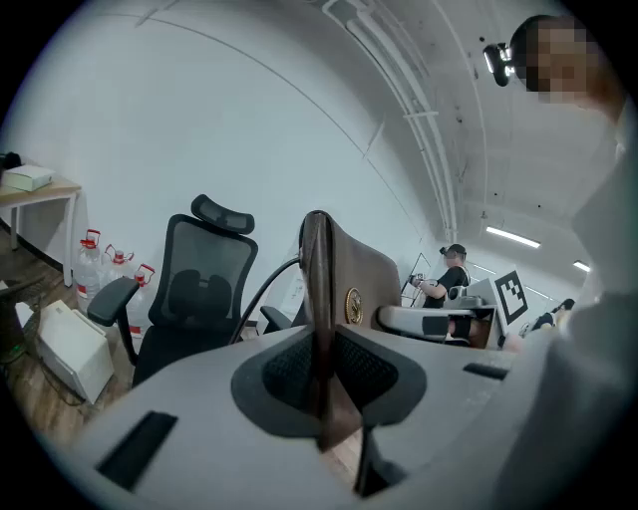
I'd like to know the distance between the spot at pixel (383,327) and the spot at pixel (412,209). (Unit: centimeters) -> 290.1 cm
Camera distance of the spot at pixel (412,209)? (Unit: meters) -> 2.423 m
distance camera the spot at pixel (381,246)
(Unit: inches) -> 86.1 in
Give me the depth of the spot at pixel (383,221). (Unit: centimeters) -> 202.1 cm
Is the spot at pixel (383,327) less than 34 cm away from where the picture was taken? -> Yes
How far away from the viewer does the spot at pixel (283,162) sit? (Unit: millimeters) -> 1055 mm
